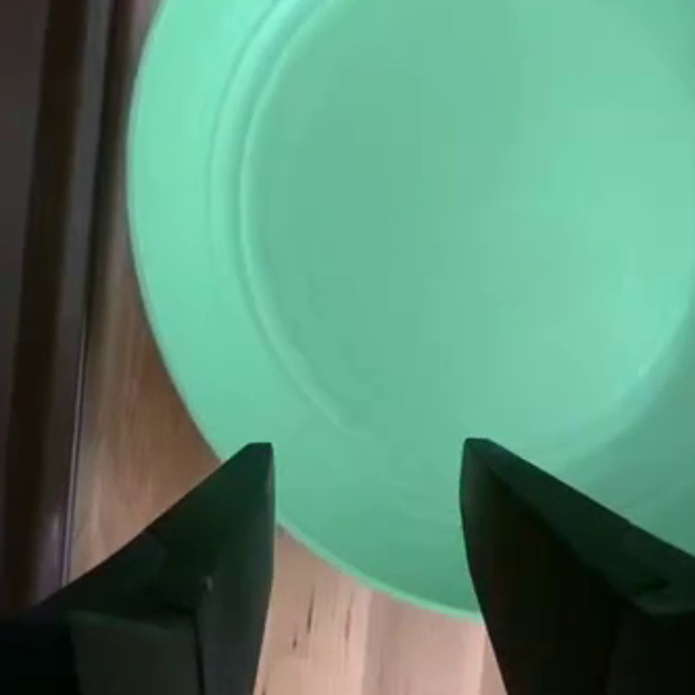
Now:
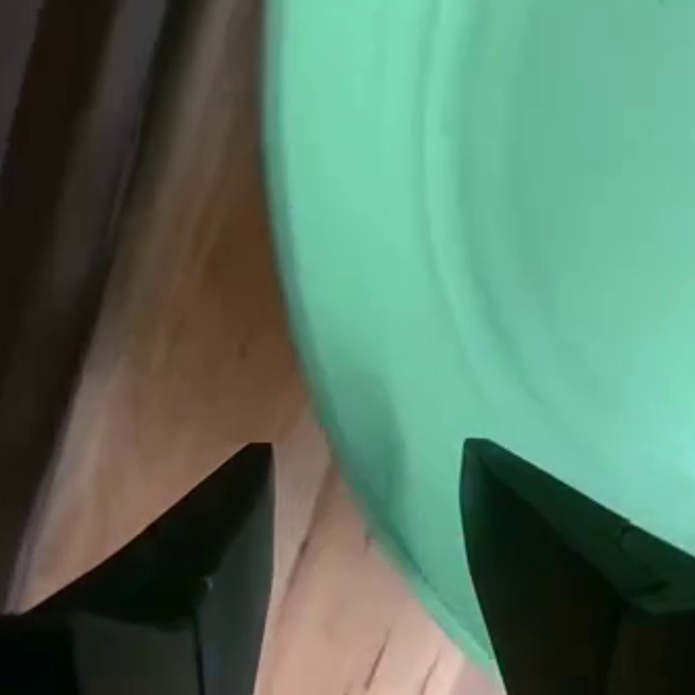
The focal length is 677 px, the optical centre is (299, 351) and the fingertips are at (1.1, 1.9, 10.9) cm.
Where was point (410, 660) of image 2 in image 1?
[332, 605]
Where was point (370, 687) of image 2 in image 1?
[310, 630]
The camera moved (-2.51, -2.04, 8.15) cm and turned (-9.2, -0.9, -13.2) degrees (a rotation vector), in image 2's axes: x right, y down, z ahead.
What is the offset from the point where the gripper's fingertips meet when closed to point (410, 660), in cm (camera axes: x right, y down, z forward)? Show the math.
In image 1: (332, 605)
Lens distortion: small
Corrected for the turn = (332, 605) rotated by (9.2, 0.9, 13.2) degrees = (297, 490)
Disparity in y = 490 - 660 = -170 px
Pixels from centre = 490 - 351 = 139 px
Depth = (focal length * move down - pixels from centre * move ahead) / disparity = (677 * (-2.04) - 139 * 8.15) / (-170) = (-1381.08 - 1132.85) / (-170) = -2513.93 / (-170) = 14.8 cm
Right of the camera = (x - centre x) * depth / focal length = (410 - 299) * 14.8 / 677 = 2.4 cm
Down from the camera = (y - centre y) * depth / focal length = (660 - 351) * 14.8 / 677 = 6.8 cm
From the fingertips = (right, down, depth) - fingertips = (2.4, 6.8, 14.8) - (1.1, 1.9, 10.9) = (1.3, 4.9, 3.9) cm
Between the fingers? no
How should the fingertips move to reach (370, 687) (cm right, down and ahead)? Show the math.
In image 1: (310, 630)
Lens distortion: small
Corrected for the turn = (310, 630) rotated by (9.2, 0.9, 13.2) degrees = (271, 507)
Disparity in y = 507 - 687 = -180 px
Pixels from centre = 507 - 351 = 156 px
Depth = (focal length * move down - pixels from centre * move ahead) / disparity = (677 * (-2.04) - 156 * 8.15) / (-180) = (-1381.08 - 1271.4) / (-180) = -2652.48 / (-180) = 14.7 cm
Right of the camera = (x - centre x) * depth / focal length = (370 - 299) * 14.7 / 677 = 1.5 cm
Down from the camera = (y - centre y) * depth / focal length = (687 - 351) * 14.7 / 677 = 7.3 cm
From the fingertips = (right, down, depth) - fingertips = (1.5, 7.3, 14.7) - (1.1, 1.9, 10.9) = (0.4, 5.4, 3.8) cm
Between the fingers? no
